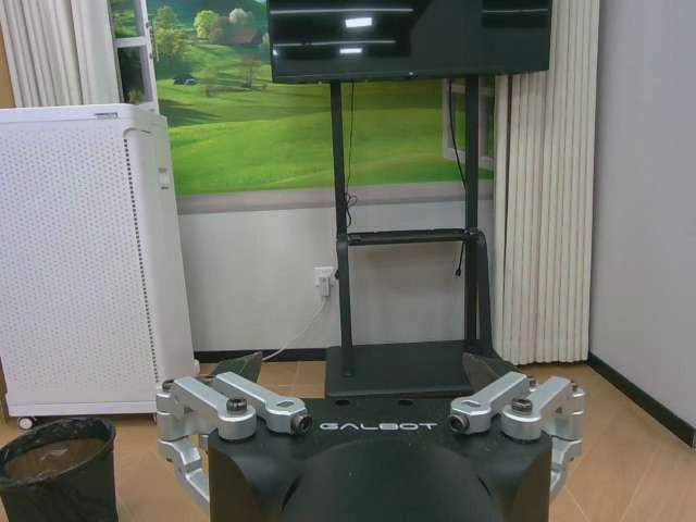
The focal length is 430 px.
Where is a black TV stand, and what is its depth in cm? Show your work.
Position in the image: (407, 369)
Edges: (336, 239), (485, 241)
Apparent size = sqrt((485 - 336)^2 + (241 - 239)^2) = 149 px
True size: about 55.5 cm
Distance from the camera = focal length * true size / apparent size = 430 * 55.5 / 149 = 160.2 cm
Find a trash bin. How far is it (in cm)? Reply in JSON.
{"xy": [54, 454], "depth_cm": 103.0}
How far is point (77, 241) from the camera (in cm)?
134.2
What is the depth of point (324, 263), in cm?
187.0
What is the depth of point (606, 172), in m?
1.581
